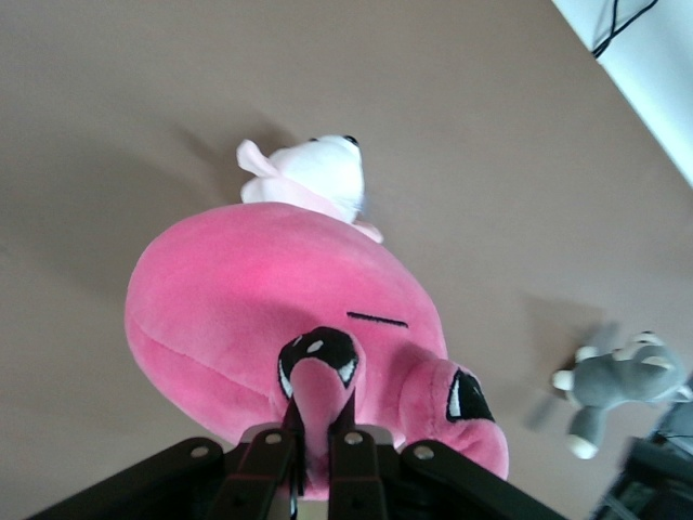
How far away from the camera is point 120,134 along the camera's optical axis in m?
0.465

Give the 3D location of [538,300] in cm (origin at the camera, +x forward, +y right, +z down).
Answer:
(75.9, 34.3, 6.5)

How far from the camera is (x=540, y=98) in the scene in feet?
2.106

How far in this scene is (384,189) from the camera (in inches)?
23.39

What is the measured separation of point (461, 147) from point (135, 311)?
1.770 ft

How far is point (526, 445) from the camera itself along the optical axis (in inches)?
33.95

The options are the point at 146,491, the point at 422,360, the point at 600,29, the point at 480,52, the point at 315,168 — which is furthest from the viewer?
the point at 600,29

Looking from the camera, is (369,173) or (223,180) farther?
(369,173)

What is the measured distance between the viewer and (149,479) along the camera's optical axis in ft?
0.327

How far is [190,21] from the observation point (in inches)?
18.05

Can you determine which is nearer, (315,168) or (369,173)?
(315,168)

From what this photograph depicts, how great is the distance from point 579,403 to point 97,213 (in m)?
0.879

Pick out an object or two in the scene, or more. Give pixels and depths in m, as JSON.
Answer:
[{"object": "toy", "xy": [272, 293], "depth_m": 0.187}]

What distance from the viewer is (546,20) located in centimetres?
60.9

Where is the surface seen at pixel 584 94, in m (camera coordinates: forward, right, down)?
(0.669, 0.377, -0.273)

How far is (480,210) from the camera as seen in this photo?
2.168 ft

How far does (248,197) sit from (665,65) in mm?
729

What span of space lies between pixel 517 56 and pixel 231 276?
1.969 feet
